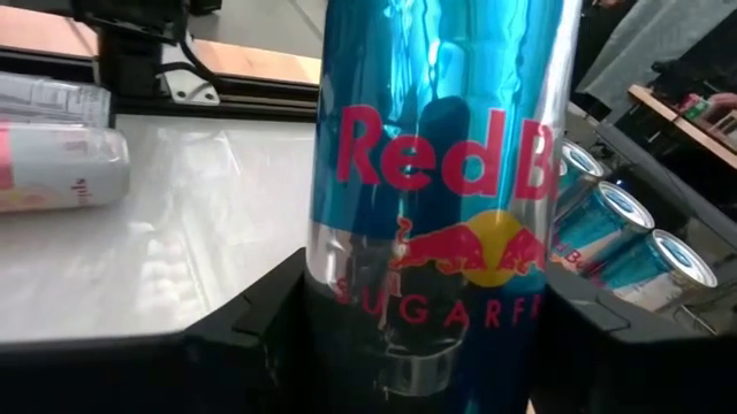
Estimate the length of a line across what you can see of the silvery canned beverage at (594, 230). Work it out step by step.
Physical size ≈ 4.8 cm
Opposite edges: (574, 207), (614, 252)
Size in pixels = sqrt((614 - 574)^2 + (252 - 207)^2) = 60 px
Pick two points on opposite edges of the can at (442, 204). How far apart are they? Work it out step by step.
Physical size ≈ 4.8 cm
Opposite edges: (312, 195), (552, 213)
Size in pixels = sqrt((552 - 312)^2 + (213 - 195)^2) = 241 px
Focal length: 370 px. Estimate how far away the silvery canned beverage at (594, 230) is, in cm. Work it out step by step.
Depth = focal length * physical size / size in pixels = 370 * 4.8 / 60 = 29.6 cm
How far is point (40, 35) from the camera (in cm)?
41.7
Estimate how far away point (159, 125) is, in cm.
40.3
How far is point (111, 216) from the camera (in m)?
0.306
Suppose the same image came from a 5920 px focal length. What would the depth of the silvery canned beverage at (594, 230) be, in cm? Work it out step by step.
Depth = focal length * physical size / size in pixels = 5920 * 4.8 / 60 = 473.6 cm
